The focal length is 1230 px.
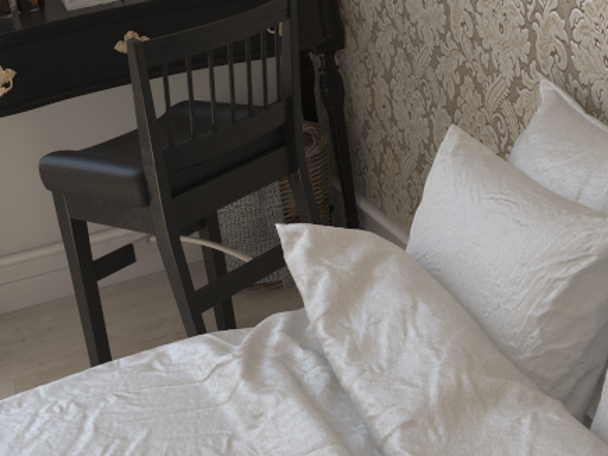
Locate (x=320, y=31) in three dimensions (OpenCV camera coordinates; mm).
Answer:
(40, -498, 3105)

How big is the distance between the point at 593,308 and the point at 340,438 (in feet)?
1.16

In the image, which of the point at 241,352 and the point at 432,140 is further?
the point at 432,140

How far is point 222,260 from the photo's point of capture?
10.0 ft

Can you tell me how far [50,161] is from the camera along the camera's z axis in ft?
8.68

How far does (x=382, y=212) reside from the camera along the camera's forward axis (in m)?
3.26

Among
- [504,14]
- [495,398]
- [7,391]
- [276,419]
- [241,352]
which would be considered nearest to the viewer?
[495,398]

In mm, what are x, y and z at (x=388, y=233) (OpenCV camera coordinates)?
(219, 12, 3231)

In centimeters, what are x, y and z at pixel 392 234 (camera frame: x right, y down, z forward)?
(23, 2, 320)

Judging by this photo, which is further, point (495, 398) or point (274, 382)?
point (274, 382)

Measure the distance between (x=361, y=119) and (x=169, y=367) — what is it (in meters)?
1.48

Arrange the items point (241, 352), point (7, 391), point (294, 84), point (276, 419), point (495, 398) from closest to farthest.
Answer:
point (495, 398)
point (276, 419)
point (241, 352)
point (294, 84)
point (7, 391)

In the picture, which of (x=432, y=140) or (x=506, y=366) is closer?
(x=506, y=366)

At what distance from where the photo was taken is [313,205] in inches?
109

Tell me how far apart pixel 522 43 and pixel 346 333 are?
2.45 feet

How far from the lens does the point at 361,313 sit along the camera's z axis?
1741 mm

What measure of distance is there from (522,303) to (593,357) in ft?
0.36

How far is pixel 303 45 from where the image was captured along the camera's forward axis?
121 inches

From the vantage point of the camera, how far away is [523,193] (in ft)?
5.66

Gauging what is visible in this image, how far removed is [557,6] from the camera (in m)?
2.02

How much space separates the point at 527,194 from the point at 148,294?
187cm

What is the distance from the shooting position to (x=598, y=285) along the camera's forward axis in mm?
1550

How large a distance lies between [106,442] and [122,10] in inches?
59.2
